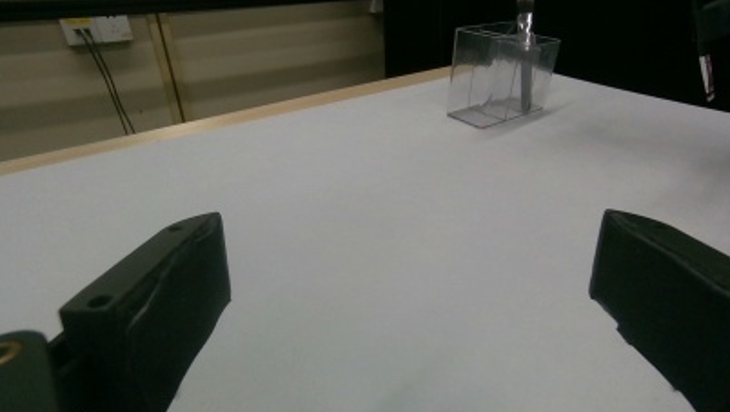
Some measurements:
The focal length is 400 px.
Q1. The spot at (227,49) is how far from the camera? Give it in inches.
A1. 57in.

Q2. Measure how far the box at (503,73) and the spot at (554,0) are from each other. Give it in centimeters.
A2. 67cm.

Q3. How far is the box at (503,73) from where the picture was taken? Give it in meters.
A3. 0.42m.

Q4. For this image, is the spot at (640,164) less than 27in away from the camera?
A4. Yes.

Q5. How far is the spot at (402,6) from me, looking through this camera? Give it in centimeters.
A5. 132cm.

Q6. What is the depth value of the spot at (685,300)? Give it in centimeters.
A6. 7cm.

